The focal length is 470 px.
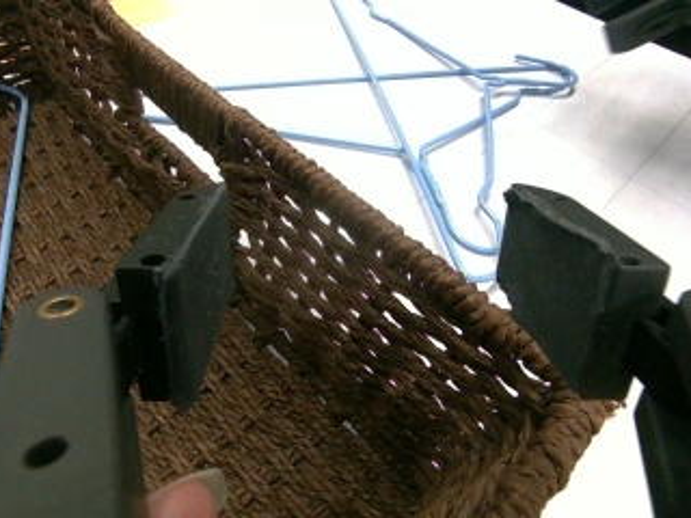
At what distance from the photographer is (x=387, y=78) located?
0.406 m

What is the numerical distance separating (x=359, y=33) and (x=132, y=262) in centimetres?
43.6

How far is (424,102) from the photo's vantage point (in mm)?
391

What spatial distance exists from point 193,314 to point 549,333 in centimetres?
7.0

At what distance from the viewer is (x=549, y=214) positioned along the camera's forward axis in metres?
0.096

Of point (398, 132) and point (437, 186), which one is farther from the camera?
point (398, 132)

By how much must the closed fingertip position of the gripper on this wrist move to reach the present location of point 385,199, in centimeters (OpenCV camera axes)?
(2.4, -3.5, 20.6)

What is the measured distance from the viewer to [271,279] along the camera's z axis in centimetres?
20.0

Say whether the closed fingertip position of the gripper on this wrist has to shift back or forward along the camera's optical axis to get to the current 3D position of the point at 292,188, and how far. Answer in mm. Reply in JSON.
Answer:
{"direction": "forward", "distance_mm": 56}

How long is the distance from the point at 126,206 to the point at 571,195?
0.302 m

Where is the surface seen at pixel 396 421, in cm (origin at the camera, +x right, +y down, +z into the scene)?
(2.0, 6.3, 18.2)

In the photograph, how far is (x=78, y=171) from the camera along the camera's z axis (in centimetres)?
28.7

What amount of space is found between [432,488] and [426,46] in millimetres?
397

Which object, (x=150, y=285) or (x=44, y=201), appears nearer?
(x=150, y=285)

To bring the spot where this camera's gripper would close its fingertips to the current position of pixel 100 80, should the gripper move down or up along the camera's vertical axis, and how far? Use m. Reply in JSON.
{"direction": "up", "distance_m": 0.090}

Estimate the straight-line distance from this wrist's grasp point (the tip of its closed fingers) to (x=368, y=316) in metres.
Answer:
0.060

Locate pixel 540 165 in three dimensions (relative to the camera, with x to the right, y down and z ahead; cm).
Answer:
(14.8, -7.1, 35.8)

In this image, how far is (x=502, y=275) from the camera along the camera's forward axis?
0.122 m

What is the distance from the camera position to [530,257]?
0.102 m

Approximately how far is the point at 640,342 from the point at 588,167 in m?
0.329

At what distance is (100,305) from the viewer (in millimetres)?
73

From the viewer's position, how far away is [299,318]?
0.193m

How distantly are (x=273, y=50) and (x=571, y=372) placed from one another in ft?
1.305

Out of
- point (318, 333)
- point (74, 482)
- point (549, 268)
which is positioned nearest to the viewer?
point (74, 482)

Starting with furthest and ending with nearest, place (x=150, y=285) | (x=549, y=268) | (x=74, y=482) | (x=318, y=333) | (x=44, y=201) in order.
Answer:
(x=44, y=201)
(x=318, y=333)
(x=549, y=268)
(x=150, y=285)
(x=74, y=482)

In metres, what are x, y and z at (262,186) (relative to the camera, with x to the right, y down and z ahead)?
(-0.032, -0.027, 0.177)

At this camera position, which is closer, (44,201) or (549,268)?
(549,268)
